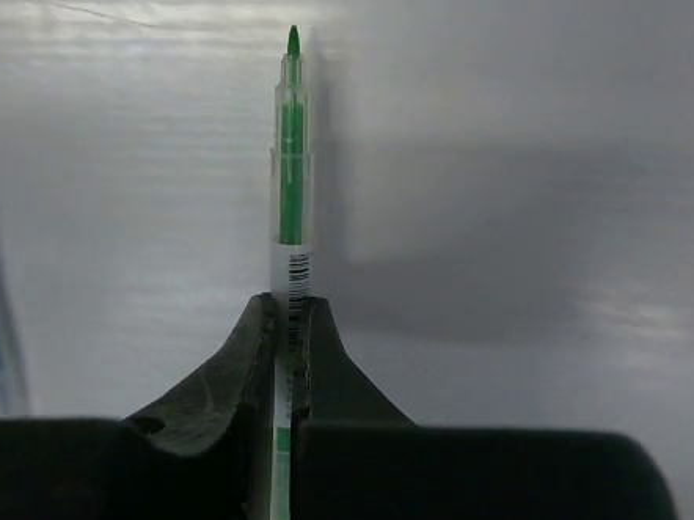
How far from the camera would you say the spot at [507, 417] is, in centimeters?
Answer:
16.9 cm
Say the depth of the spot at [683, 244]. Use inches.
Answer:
5.9 in
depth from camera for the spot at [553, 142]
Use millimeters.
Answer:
142 mm
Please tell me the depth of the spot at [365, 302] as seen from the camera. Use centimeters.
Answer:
15.9 cm
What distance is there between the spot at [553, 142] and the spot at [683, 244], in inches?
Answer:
1.6 in
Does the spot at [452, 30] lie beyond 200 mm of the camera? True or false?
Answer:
False
